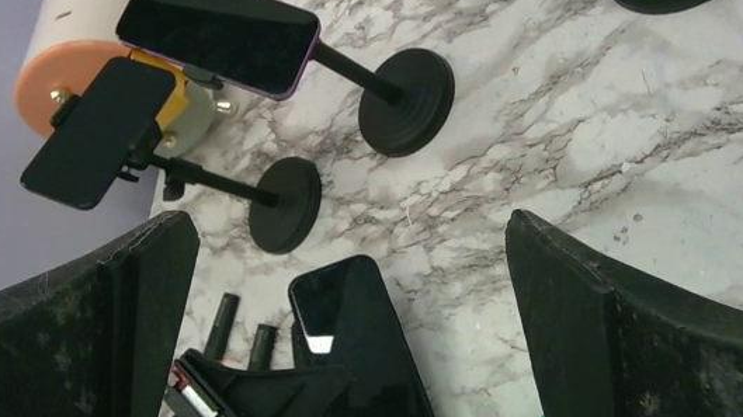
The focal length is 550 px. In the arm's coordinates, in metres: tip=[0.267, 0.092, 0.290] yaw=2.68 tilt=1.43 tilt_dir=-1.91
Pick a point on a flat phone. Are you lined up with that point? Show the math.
Flat phone: pixel (365, 365)
Spot straight below the gripper: (674, 349)
Gap right in the picture ≈ -0.204 m
Gap up in the picture ≈ 0.008 m (measured in the arm's xy plane; from this camera angle, the point appears below the landing spot)
Picture right, in the arm's axes = (cos(yaw), sin(yaw)) = (cos(2.68), sin(2.68)) = (-0.895, 0.445)
Picture up, in the arm's axes = (-sin(yaw), cos(yaw)) = (-0.445, -0.895)
Move = gap right × picture right + gap up × picture up = -0.204 × (-0.895, 0.445) + 0.008 × (-0.445, -0.895) = (0.179, -0.098) m
New position = tip + move = (0.267, 0.092) + (0.179, -0.098) = (0.446, -0.006) m
Distance to move = √(0.179² + (-0.098)²) = 0.204 m
Lined up (within 0.02 m)? 0.204 ≥ 0.02, so no
